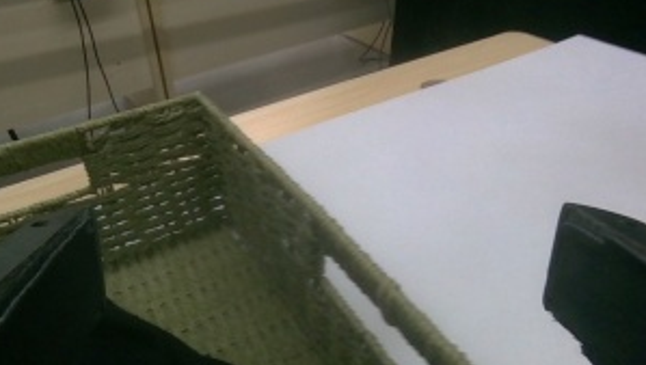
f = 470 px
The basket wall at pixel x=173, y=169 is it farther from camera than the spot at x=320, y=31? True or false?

false

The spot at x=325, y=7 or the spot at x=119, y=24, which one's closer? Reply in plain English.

The spot at x=119, y=24.

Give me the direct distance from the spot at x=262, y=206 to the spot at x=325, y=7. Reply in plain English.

I'd say 160.7 centimeters.

